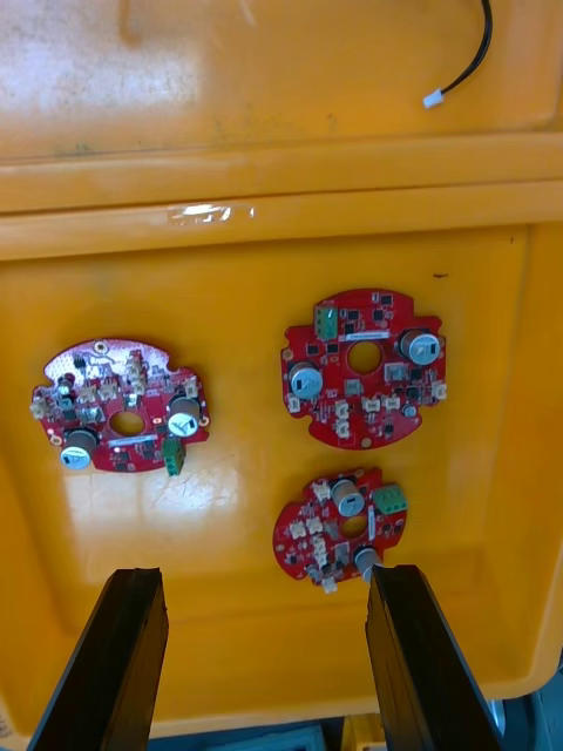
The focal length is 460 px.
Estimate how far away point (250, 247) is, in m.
0.23
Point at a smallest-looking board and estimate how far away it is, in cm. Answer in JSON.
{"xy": [339, 527], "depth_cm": 29.5}
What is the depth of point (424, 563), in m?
0.33
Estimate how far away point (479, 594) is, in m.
0.33
